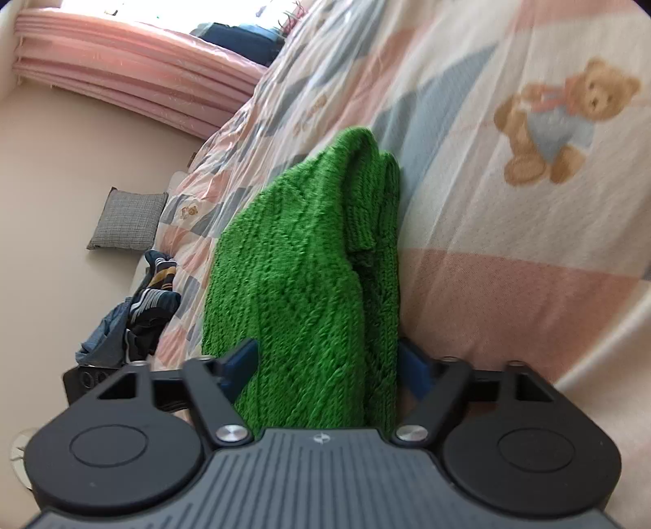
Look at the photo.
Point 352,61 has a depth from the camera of 31.0 centimeters.
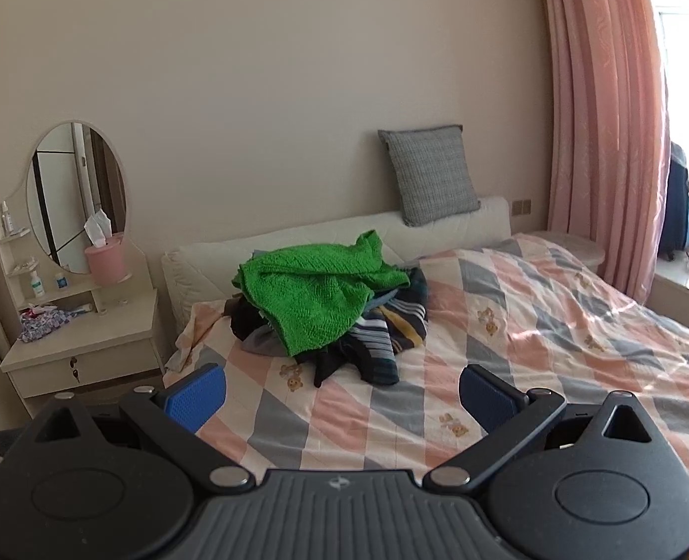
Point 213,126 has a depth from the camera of 120.4 centimeters.
